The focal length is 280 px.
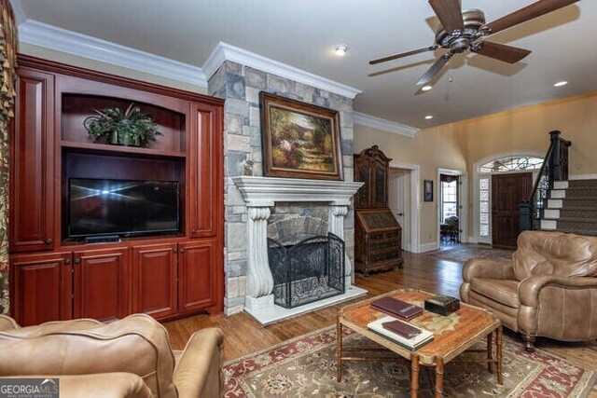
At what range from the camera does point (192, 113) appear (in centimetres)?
302

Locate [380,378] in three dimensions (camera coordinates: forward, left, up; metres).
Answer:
(1.99, -0.58, -1.27)

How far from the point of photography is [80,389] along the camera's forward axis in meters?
0.66

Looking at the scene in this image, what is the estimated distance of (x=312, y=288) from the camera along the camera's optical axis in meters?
3.69

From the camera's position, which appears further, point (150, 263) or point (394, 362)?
point (150, 263)

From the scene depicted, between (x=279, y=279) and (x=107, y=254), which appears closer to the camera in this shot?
(x=107, y=254)

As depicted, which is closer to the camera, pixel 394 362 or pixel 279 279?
pixel 394 362

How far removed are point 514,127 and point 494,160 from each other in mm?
933

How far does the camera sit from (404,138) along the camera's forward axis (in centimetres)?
629

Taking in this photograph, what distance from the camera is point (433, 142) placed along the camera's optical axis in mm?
6984

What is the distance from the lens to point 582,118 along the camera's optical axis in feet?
19.4

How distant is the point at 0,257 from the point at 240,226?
1876 millimetres

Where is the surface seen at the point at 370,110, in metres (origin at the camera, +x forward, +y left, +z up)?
(5.10, -1.31, 1.61)

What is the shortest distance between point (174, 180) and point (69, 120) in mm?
1138

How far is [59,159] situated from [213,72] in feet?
6.05

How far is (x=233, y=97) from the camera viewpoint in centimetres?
315

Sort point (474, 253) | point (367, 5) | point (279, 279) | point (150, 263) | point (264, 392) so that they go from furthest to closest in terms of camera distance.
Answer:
point (474, 253), point (279, 279), point (150, 263), point (367, 5), point (264, 392)

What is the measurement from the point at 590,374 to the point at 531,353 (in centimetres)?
34

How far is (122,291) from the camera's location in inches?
104

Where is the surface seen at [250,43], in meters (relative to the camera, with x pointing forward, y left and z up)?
(2.92, 0.50, 1.62)

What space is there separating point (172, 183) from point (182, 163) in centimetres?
28

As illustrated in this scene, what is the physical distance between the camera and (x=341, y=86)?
13.0 ft

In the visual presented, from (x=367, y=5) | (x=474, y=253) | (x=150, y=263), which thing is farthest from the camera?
(x=474, y=253)
